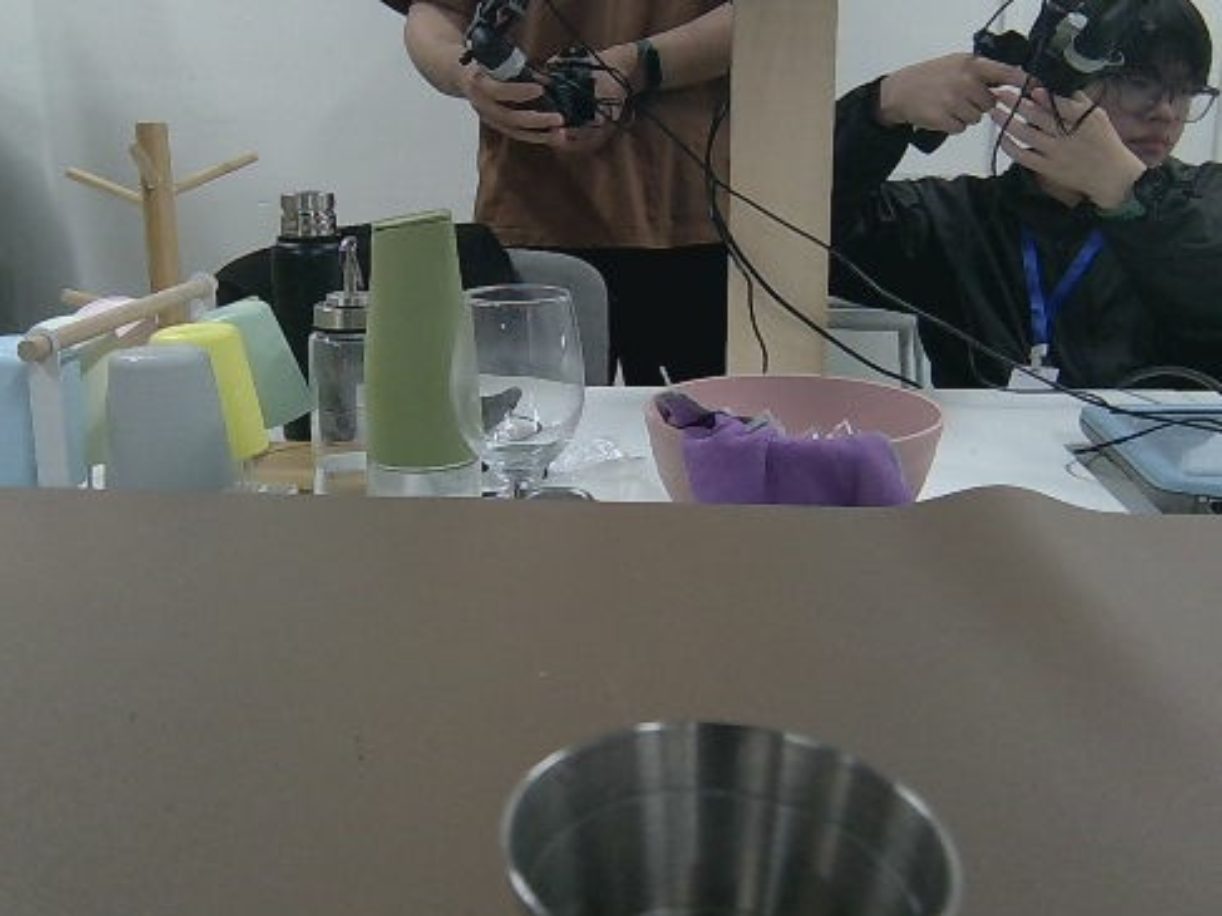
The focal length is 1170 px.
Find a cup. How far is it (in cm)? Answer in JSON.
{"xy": [686, 859], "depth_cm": 14.5}
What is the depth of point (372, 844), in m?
0.313
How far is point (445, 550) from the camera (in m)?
0.518
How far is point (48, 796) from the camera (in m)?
0.337
